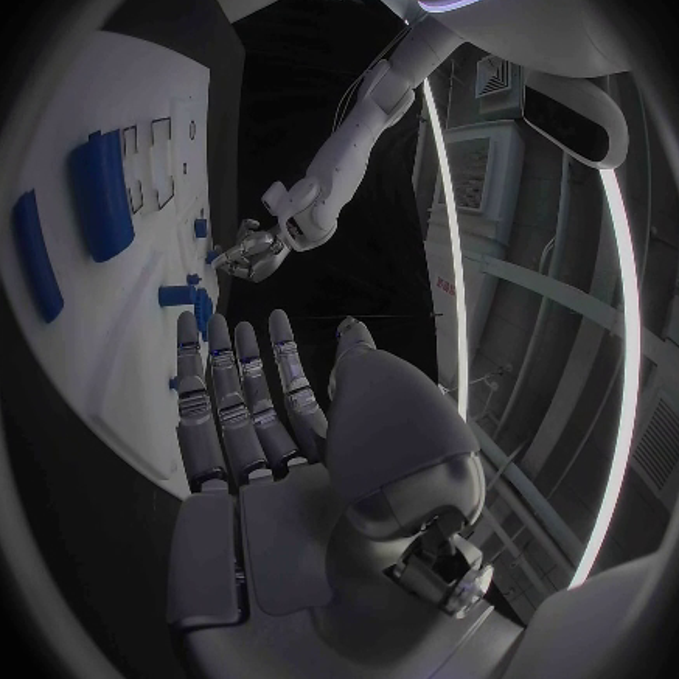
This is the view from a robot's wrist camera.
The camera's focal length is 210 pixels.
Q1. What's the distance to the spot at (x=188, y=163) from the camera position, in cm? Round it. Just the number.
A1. 20

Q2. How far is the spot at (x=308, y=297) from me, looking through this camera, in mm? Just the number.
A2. 884

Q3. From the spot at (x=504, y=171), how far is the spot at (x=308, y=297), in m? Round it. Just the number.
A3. 2.36

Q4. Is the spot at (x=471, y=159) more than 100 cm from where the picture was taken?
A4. yes

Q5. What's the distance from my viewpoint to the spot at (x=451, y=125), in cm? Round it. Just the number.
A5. 202

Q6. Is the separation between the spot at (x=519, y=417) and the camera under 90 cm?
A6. no

